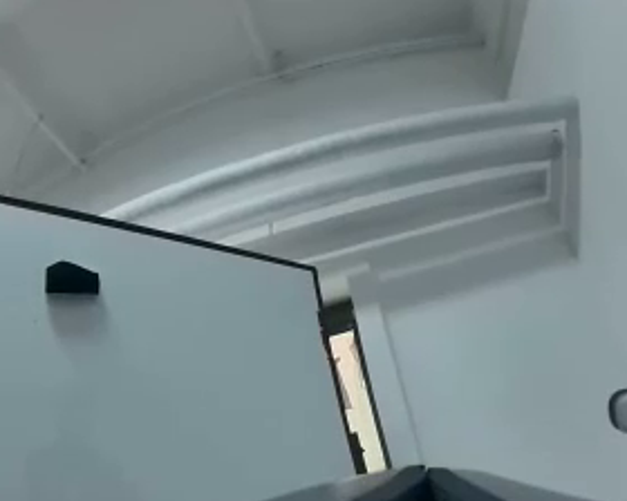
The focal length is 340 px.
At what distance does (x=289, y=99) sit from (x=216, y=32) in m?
0.601

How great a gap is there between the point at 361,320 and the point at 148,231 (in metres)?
0.850

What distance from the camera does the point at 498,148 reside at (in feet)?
3.980

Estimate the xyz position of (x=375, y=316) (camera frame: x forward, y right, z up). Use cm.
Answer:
(136.0, 24.6, -27.1)

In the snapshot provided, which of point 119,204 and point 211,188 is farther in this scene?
point 119,204

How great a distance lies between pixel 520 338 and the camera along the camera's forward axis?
1152 millimetres

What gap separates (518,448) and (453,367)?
1.372ft

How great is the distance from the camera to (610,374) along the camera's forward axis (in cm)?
94.8

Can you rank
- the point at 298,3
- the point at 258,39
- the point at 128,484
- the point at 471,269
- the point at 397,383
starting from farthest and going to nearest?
the point at 258,39, the point at 298,3, the point at 471,269, the point at 397,383, the point at 128,484

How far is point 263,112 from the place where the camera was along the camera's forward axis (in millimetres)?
2056

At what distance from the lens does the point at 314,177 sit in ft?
4.417

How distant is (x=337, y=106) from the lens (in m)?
1.917

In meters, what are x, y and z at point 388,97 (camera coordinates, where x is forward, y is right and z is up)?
(1.852, 0.384, 0.884)

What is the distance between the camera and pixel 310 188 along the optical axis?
4.387 ft

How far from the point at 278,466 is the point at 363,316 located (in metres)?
0.736

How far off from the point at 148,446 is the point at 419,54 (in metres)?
2.325

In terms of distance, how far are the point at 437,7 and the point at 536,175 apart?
4.226 ft

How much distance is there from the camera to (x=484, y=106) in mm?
1075

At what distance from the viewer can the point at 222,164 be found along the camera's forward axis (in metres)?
1.958

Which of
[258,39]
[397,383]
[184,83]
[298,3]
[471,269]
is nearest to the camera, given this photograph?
[397,383]

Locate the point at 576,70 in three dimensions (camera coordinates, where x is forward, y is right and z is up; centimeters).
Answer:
(95.9, 91.7, 73.5)

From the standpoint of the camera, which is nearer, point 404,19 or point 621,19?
point 621,19

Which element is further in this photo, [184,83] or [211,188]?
[184,83]
